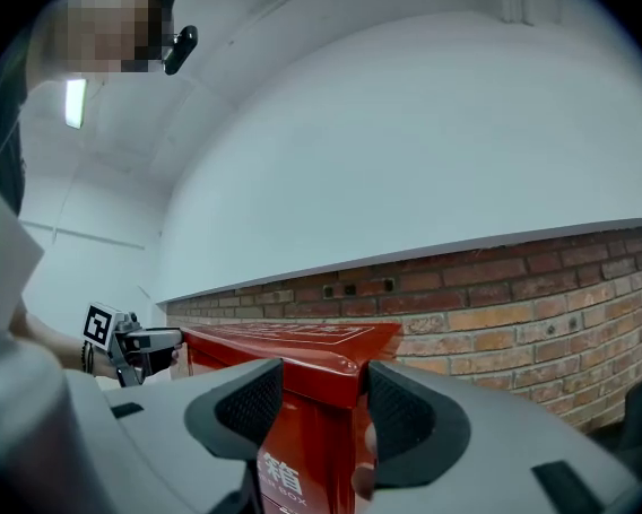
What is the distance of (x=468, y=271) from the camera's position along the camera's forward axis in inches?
13.89

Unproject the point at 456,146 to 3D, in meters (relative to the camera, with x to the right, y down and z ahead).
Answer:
(0.321, -0.277, 0.310)

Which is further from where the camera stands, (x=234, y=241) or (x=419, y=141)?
(x=234, y=241)

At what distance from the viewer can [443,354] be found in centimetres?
34.4

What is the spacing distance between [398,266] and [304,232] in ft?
0.941

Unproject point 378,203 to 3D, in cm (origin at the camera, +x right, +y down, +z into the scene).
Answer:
(13.6, -12.9, 39.1)

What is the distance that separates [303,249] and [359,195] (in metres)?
0.210

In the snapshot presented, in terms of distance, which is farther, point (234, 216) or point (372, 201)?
point (234, 216)

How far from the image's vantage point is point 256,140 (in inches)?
33.03

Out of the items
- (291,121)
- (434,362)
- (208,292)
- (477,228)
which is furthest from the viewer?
(208,292)

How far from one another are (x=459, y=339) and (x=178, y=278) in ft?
5.725

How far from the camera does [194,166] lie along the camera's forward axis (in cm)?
157.7

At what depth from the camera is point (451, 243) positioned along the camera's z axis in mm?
293

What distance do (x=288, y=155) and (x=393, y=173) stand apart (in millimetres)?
441

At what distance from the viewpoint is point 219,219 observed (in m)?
0.848

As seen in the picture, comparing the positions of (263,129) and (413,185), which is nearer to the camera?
(413,185)

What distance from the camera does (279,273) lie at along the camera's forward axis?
51.4 cm

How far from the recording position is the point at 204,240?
3.059 feet

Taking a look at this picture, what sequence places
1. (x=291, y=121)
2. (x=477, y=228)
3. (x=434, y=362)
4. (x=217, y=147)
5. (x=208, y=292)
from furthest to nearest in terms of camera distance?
(x=217, y=147) > (x=208, y=292) > (x=291, y=121) > (x=434, y=362) > (x=477, y=228)

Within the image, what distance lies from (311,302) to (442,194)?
50.6 centimetres

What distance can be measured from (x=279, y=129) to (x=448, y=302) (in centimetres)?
98.0

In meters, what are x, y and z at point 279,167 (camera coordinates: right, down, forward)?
(-0.166, -0.359, 0.643)

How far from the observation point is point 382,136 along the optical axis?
1.388 feet
